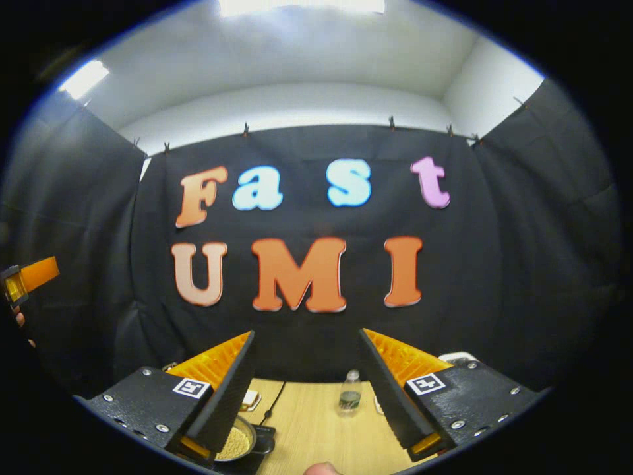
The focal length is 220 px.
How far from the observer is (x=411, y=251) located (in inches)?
29.48

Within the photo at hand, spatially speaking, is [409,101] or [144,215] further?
[409,101]

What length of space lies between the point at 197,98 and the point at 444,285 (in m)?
2.47

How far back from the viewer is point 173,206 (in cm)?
76.5

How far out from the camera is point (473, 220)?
30.14 inches

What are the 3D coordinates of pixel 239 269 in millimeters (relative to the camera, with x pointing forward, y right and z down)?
(735, -286, 134)

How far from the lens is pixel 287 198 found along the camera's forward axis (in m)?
0.80

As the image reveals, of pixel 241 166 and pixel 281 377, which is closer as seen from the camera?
pixel 281 377

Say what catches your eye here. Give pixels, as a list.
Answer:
- table (310, 429)
- cooktop (267, 432)

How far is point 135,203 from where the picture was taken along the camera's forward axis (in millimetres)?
732

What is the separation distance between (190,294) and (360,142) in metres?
1.01

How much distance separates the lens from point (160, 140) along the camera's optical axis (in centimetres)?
112.9

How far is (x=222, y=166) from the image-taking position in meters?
0.82

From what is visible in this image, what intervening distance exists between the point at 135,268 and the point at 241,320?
52.8 cm

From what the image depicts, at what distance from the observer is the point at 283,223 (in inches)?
30.46

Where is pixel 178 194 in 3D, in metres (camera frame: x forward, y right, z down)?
(0.781, -0.614, -0.226)

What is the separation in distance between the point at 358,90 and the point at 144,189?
182.1 cm

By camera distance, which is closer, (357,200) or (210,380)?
(210,380)
